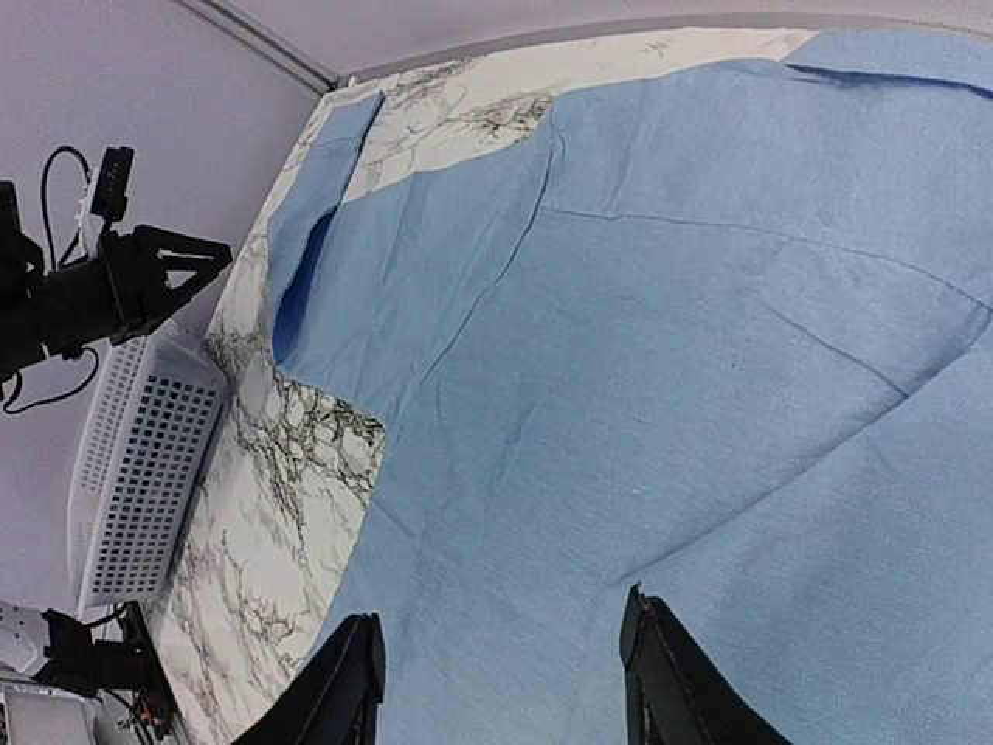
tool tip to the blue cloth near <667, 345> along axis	6 in.
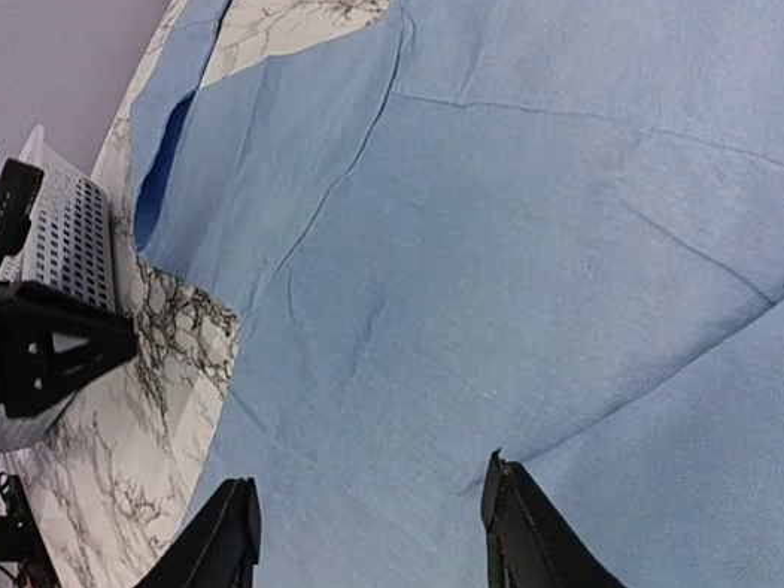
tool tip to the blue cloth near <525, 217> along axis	5 in.
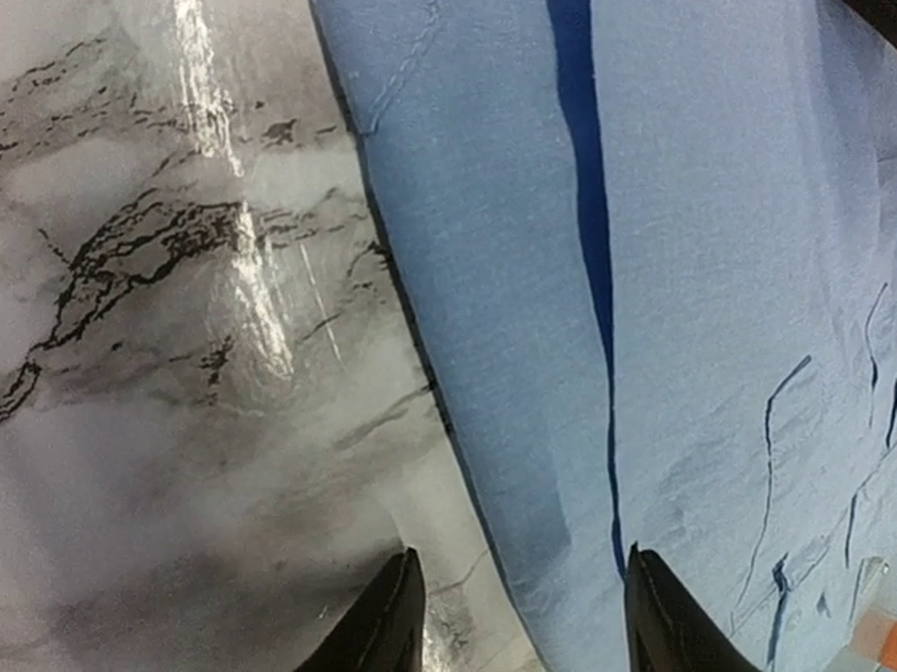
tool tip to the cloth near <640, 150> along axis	2 in.
